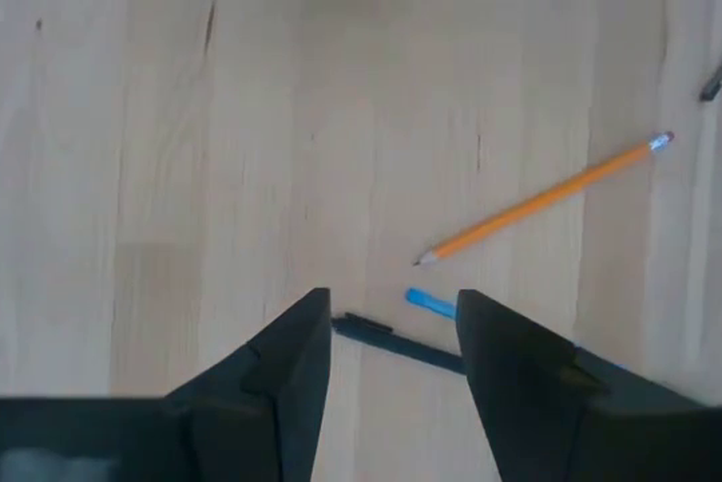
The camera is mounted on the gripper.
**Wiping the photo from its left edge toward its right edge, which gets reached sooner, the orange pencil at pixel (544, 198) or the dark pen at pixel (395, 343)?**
the dark pen

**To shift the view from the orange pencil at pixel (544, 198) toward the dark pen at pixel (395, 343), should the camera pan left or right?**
left

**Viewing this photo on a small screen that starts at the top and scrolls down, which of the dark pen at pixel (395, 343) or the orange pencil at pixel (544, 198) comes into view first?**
the orange pencil

